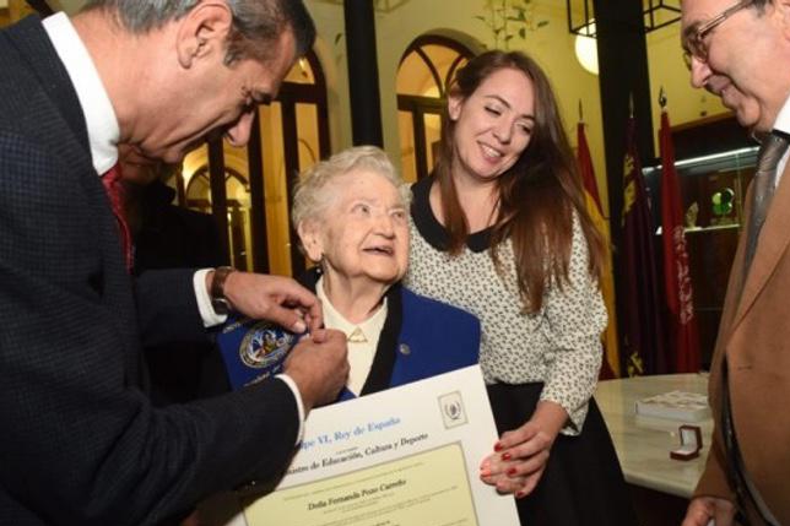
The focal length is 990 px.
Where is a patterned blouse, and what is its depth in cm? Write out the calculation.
Position in the image: (504, 318)
Opposite edges: (411, 212), (595, 381)
Apparent size = sqrt((595 - 411)^2 + (381 - 212)^2) = 250 px
Actual size ≈ 41.8 cm
Distance = focal length * actual size / apparent size = 990 * 41.8 / 250 = 165.5 cm
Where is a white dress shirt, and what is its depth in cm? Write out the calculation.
Position in the image: (109, 140)
Opposite edges: (47, 19), (301, 434)
Apparent size = sqrt((301 - 47)^2 + (434 - 19)^2) = 487 px
Actual size ≈ 55.0 cm
Distance = focal length * actual size / apparent size = 990 * 55.0 / 487 = 111.8 cm
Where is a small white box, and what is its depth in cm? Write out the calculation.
Position in the image: (675, 406)
Opposite edges: (634, 406), (708, 407)
Apparent size = sqrt((708 - 634)^2 + (407 - 406)^2) = 74 px
Actual size ≈ 16.3 cm
Distance = focal length * actual size / apparent size = 990 * 16.3 / 74 = 218.1 cm
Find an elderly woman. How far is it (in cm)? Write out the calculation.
Position in the image: (358, 283)
Opposite edges: (348, 151), (366, 394)
Apparent size = sqrt((366 - 348)^2 + (394 - 151)^2) = 244 px
Actual size ≈ 38.4 cm
Distance = focal length * actual size / apparent size = 990 * 38.4 / 244 = 155.8 cm
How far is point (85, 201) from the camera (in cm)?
106.0
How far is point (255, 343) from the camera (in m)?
1.498
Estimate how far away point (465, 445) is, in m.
1.372
